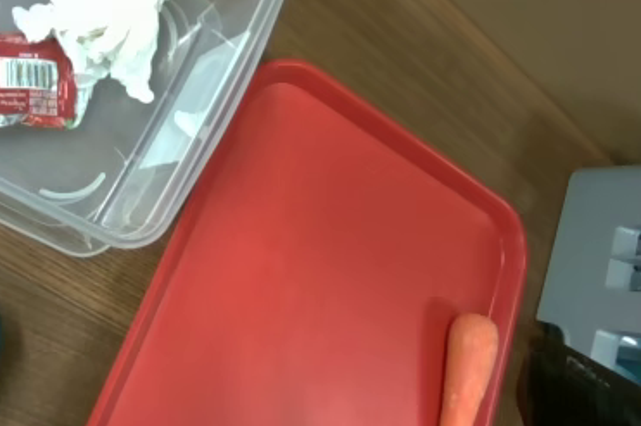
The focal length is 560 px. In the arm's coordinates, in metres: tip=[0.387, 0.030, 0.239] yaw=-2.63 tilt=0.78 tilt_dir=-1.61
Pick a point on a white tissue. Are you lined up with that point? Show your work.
White tissue: at (99, 16)
Going straight down, the gripper lands at: (46, 297)
Offset right in the picture ≈ 0.011 m
Offset up in the picture ≈ 0.154 m
Picture right, in the arm's axes = (cos(yaw), sin(yaw)) = (cos(-2.63), sin(-2.63)) = (-0.872, -0.490)
Picture up, in the arm's axes = (-sin(yaw), cos(yaw)) = (0.490, -0.872)
Move = offset right × picture right + offset up × picture up = 0.011 × (-0.872, -0.490) + 0.154 × (0.490, -0.872) = (0.066, -0.140) m
Goal = tip + move = (0.387, 0.030) + (0.066, -0.140) = (0.453, -0.110) m
Distance to move = √(0.066² + (-0.140)²) = 0.155 m
Lined up (within 0.02 m)? 0.155 ≥ 0.02, so no
